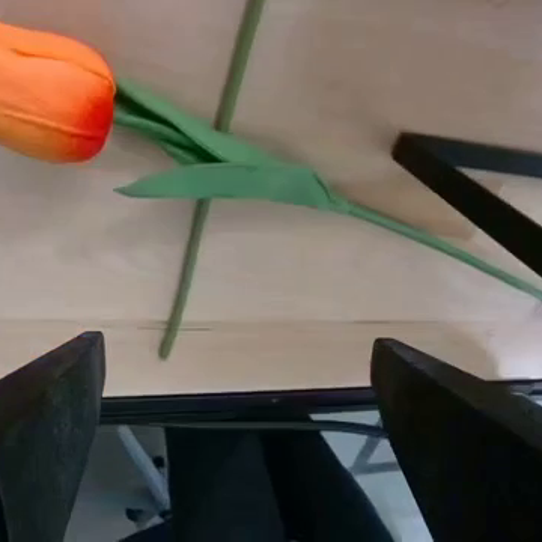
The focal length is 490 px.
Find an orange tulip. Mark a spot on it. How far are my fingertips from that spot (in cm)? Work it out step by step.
Where the fingertips would meet: at (245, 360), depth ≈ 11.0 cm
Orange tulip: at (27, 82), depth ≈ 12.0 cm
Forward = object depth - fingertip depth = 12.0 - 11.0 = 1.0 cm
Right of the fingertips ≈ -5.3 cm
Down from the fingertips ≈ -6.7 cm
Straight-line distance = √(forward² + right² + down²) = √(1.0² + (-5.3)² + (-6.7)²) = 8.6 cm
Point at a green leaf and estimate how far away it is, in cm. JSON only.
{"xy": [229, 149], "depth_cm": 16.9}
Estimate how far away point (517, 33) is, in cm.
17.9
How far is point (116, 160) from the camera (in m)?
0.177
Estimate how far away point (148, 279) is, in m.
0.211
